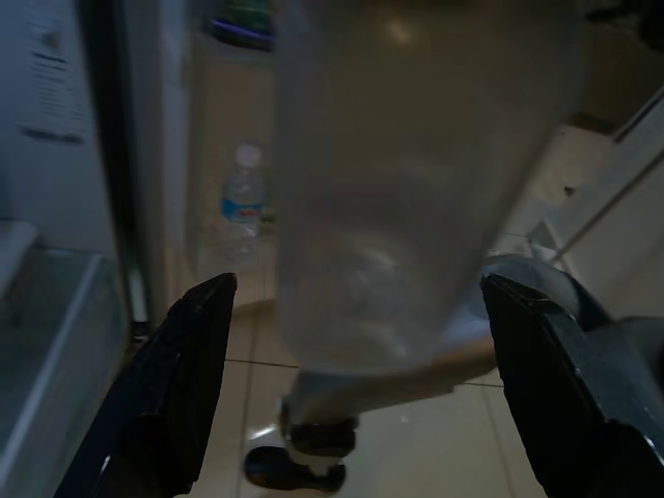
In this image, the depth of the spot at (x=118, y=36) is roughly 413 mm.
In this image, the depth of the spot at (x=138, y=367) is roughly 74 mm.
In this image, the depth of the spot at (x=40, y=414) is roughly 487 mm.
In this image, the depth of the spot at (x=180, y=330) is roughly 78 mm.
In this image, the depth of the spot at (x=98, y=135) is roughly 484 mm.
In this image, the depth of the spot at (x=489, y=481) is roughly 884 mm.
